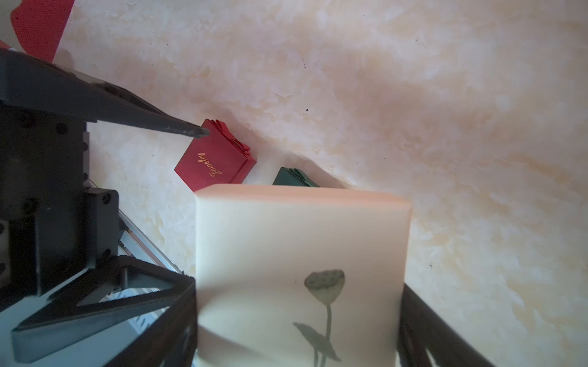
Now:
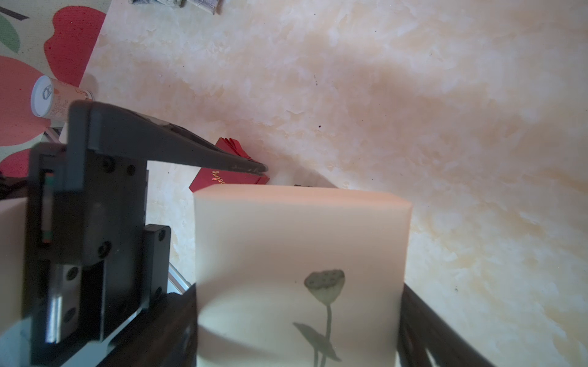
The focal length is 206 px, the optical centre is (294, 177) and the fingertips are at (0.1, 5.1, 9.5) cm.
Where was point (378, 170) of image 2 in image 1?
[363, 153]
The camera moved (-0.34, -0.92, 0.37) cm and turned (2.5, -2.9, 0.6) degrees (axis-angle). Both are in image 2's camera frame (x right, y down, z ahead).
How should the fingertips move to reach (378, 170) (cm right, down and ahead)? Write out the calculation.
In image 1: (363, 153)
Lens distortion: small
Without the rotation = (363, 153) rotated by (-2.5, 2.9, -0.6) degrees = (374, 161)
Shift in y = 161 - 170 = -9 px, too small to triangulate
Estimated depth ≈ 24.5 cm
Right of the camera = (x - centre x) * depth / focal length = (378 - 294) * 24.5 / 206 = 10.0 cm
Down from the camera = (y - centre y) * depth / focal length = (170 - 177) * 24.5 / 206 = -0.8 cm
From the fingertips = (right, down, depth) - fingertips = (10.0, -0.8, 24.5) - (0.1, 5.1, 9.5) = (9.9, -5.9, 15.0) cm
Between the fingers? no
